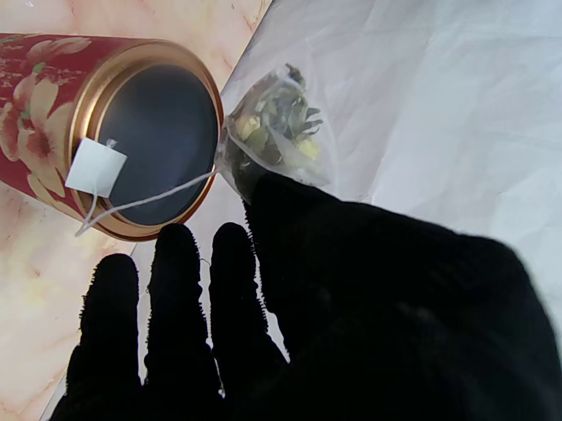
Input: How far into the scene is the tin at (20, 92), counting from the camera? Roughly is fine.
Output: ~0.14m
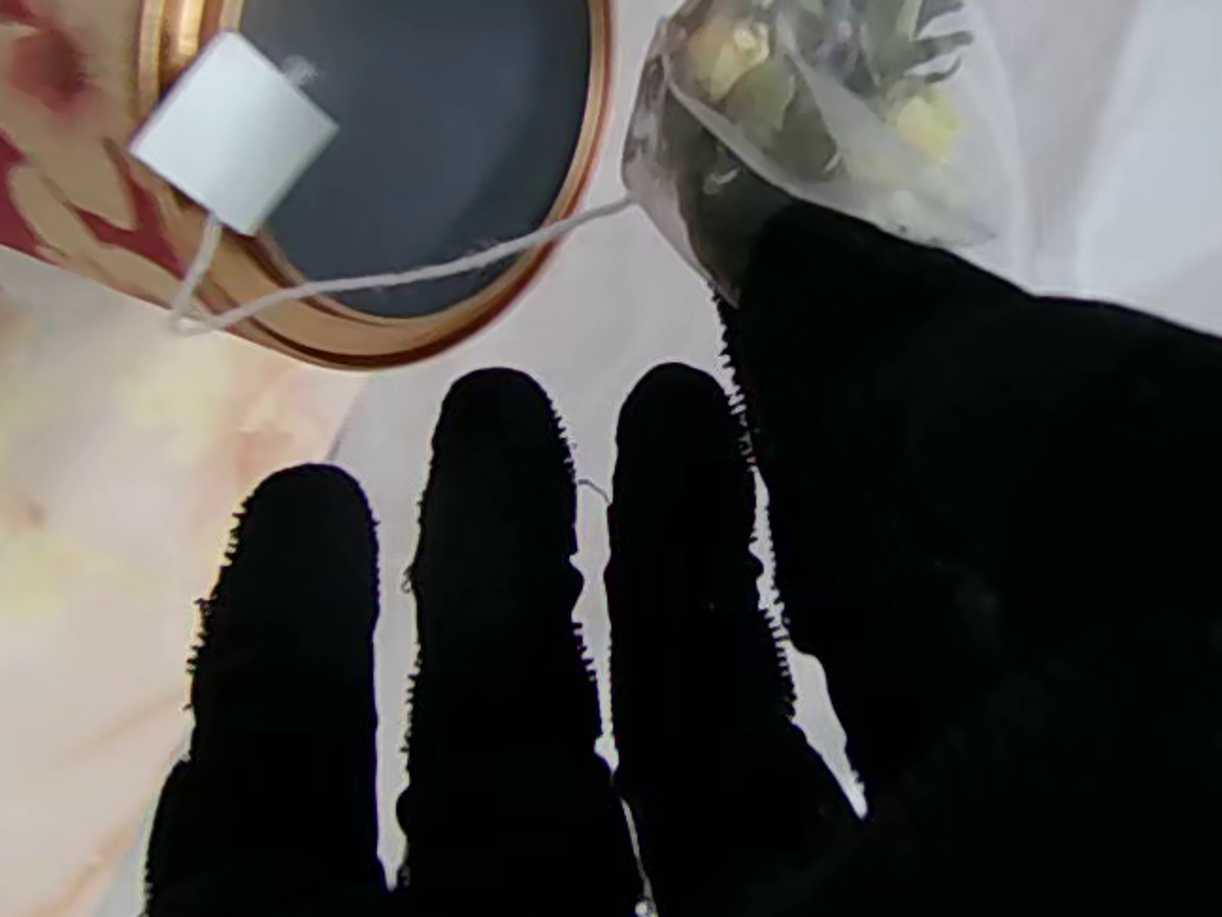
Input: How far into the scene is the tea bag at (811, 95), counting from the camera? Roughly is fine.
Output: ~0.11m
